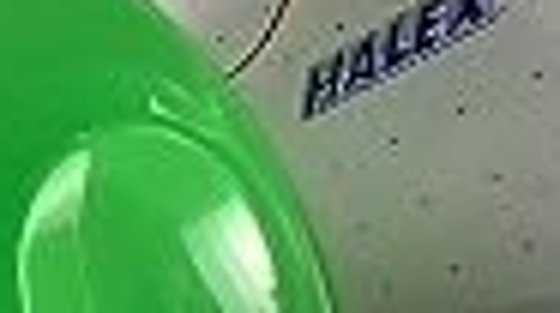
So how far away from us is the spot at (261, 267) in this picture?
15 cm
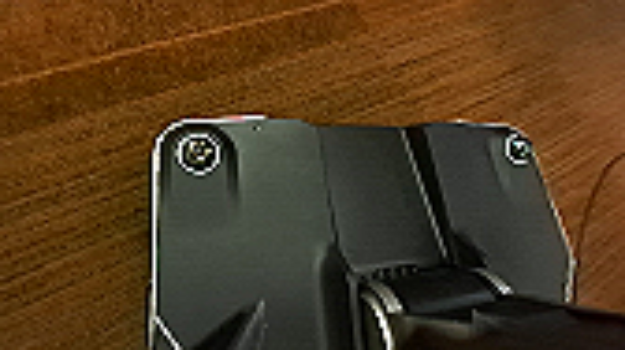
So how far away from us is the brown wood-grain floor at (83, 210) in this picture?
64 cm
